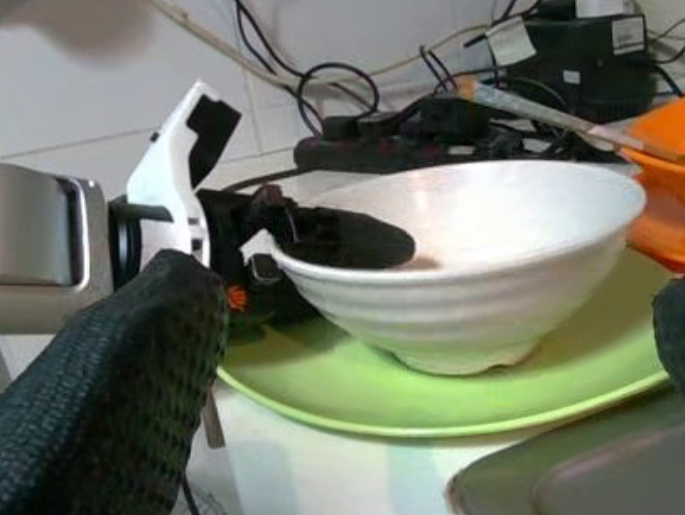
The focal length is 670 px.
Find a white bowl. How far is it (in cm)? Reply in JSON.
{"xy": [517, 237], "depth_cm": 34.5}
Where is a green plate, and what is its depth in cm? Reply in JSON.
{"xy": [311, 372], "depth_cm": 30.1}
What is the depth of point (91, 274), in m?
0.236
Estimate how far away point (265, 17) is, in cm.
75.3
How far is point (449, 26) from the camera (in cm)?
83.7
